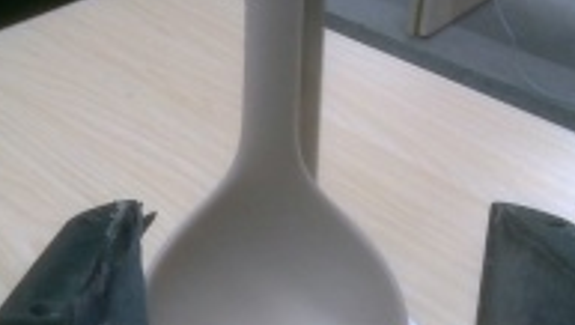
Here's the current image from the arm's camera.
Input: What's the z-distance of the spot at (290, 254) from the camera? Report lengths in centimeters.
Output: 18.5 centimeters.
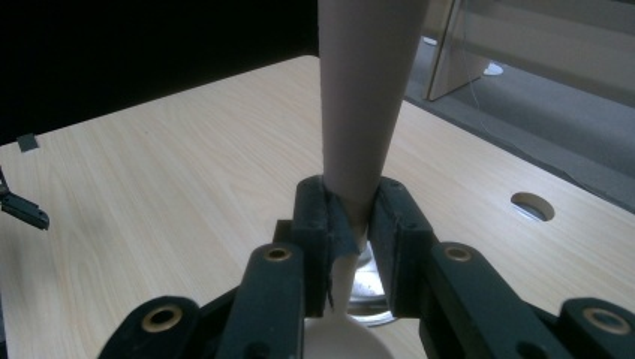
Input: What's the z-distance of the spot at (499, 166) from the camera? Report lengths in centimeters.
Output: 45.4 centimeters.
